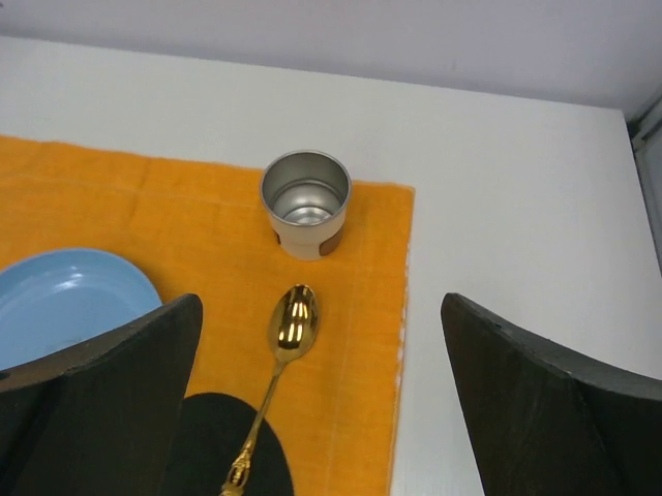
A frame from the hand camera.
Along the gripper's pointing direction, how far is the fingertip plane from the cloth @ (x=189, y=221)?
About 21.3 centimeters
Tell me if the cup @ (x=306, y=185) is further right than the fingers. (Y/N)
N
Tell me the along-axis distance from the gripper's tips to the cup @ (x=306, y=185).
About 21.9 centimeters
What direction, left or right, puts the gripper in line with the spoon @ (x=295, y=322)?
Left
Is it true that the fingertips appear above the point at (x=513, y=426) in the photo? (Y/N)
Y
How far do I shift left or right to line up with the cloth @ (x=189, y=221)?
Left 14.2 centimeters
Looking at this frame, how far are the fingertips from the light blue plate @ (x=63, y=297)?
About 33.3 centimeters
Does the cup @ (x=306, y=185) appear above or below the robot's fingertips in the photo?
Above
